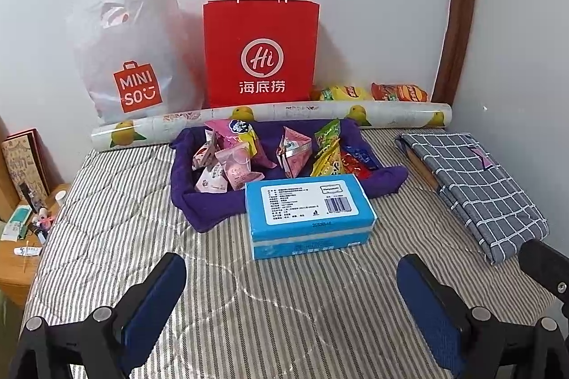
width of the blue tissue box seen at (297, 215) less than 20 cm? True or false?

true

In the camera image, is the purple cloth tray seen at (205, 209) up or down from the white bag seen at (130, 41)?

down

Down or up in the picture: which way must the blue tissue box seen at (297, 215) go to end up at the red bag seen at (260, 45)?

up

Which way must the blue tissue box seen at (297, 215) move to reach the white bag seen at (130, 41), left or right?

left

Seen in the photo, is the purple cloth tray seen at (205, 209) positioned left or right of the blue tissue box seen at (297, 215)?

left

When the red bag seen at (260, 45) is moved to the white bag seen at (130, 41), does it go right or left in the photo?

left

